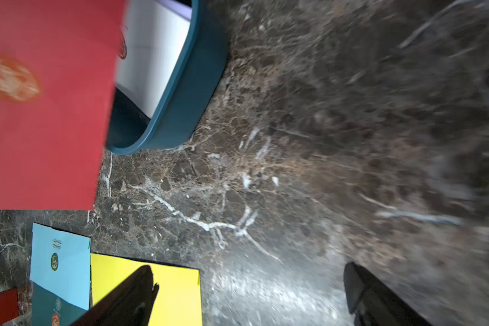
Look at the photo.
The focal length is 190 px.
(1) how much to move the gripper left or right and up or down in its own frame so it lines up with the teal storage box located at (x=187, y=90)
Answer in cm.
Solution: 5.6 centimeters left / 6.4 centimeters up
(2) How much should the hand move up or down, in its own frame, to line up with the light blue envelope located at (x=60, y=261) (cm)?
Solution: 22.2 centimeters down
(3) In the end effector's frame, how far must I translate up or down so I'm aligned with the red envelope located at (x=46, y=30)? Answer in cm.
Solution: 10.2 centimeters up
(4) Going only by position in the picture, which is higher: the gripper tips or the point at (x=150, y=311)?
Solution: the gripper tips
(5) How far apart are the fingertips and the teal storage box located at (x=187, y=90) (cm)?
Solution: 14.5 centimeters
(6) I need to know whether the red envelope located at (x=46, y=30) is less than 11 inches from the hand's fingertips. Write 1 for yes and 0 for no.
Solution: 1
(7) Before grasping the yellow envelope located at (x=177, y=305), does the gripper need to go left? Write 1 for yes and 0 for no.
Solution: 1
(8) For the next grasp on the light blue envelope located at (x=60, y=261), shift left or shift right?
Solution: left
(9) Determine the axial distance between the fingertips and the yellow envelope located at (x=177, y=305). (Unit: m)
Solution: 0.074 meters
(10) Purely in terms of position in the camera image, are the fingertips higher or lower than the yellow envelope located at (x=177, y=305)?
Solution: higher
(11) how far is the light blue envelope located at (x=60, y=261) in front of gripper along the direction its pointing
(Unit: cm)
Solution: 17.6 centimeters
